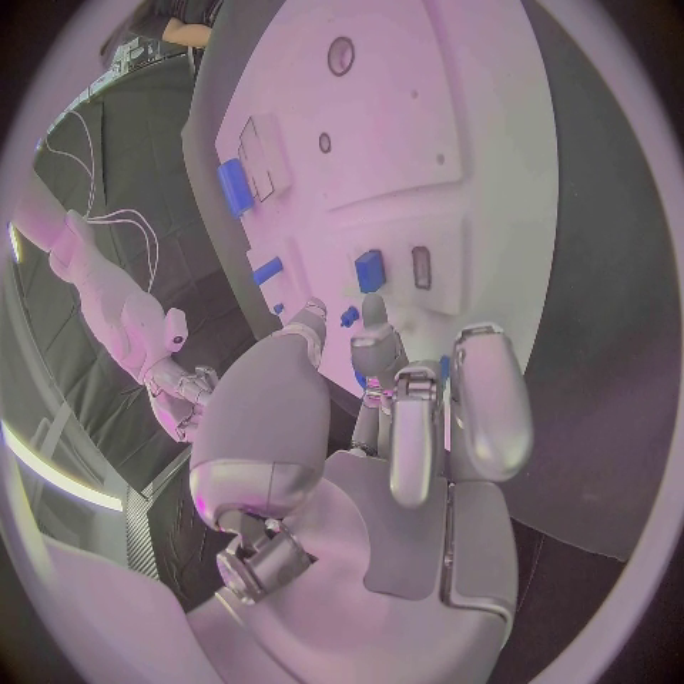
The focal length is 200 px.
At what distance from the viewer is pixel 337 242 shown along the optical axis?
0.524 feet

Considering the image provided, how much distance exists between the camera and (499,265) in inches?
3.31

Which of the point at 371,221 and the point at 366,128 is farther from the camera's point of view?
the point at 371,221

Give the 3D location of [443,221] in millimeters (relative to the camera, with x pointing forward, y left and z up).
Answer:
(90, -55, 55)

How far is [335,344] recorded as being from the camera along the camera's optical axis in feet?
0.890

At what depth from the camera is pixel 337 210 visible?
0.144m

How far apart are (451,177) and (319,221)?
0.392 ft

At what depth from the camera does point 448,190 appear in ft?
0.275

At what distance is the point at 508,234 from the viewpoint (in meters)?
0.073

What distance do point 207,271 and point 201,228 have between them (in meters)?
0.188

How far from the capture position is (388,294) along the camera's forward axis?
148 mm

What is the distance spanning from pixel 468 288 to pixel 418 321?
1.94 inches

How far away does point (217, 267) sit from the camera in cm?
90.0

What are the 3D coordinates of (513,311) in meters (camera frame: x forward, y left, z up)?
(0.089, -0.102, 0.016)

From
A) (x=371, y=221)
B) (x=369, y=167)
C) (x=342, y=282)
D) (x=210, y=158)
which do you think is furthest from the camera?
(x=210, y=158)

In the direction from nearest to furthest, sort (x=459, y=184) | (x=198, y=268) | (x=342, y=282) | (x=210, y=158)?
1. (x=459, y=184)
2. (x=342, y=282)
3. (x=210, y=158)
4. (x=198, y=268)

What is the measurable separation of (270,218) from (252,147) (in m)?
0.082

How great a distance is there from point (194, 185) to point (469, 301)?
693 millimetres

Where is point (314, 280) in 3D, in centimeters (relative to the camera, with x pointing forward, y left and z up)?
(22.1, 3.6, 6.2)

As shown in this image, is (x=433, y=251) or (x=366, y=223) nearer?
(x=433, y=251)

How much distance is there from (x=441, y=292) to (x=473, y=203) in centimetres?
4.9

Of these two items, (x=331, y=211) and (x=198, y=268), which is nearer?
(x=331, y=211)

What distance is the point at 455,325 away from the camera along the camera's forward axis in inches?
4.95
